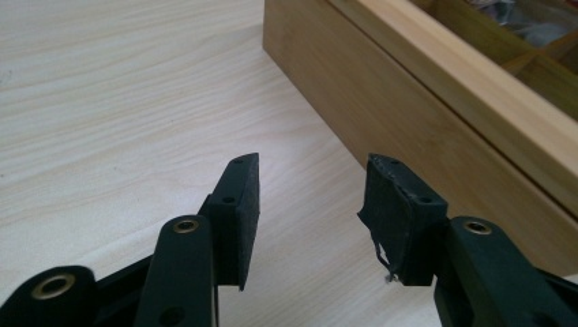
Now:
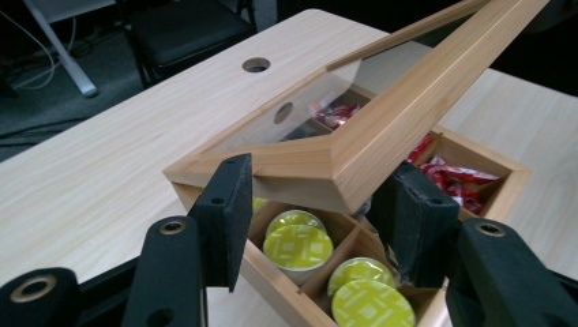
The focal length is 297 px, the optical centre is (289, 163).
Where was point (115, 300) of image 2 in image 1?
on the gripper
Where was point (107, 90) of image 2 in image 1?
out of view
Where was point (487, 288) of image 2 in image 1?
on the gripper
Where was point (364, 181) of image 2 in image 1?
moved
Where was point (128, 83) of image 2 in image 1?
out of view
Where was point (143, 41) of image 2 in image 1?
out of view
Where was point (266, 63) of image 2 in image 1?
out of view
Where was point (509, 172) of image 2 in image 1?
out of view
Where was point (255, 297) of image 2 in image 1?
[332, 141]
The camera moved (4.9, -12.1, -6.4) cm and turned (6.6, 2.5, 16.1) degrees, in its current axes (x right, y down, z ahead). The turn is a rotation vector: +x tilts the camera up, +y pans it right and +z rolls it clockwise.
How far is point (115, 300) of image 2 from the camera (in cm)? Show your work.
Same point in image 1: it moves with the camera, so can't triangulate
Estimated depth ≈ 6.1 cm
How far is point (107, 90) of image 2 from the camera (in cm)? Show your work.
Same point in image 1: out of view, so can't triangulate
Estimated depth ≈ 155.7 cm
